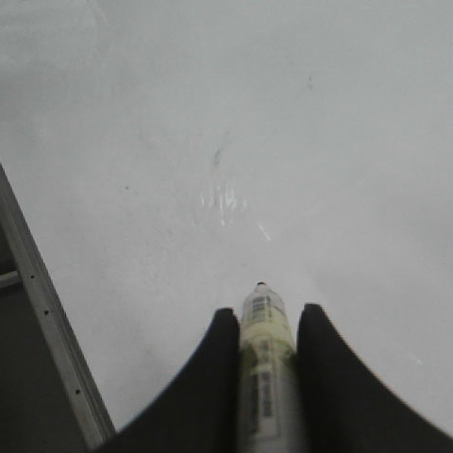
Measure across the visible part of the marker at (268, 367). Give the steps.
Physical size ≈ 1.0 cm
Opposite edges: (240, 367), (292, 367)
Apparent size = 292 − 240 = 52 px
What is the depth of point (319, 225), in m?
0.248
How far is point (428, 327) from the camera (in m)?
0.210
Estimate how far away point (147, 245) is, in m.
0.297
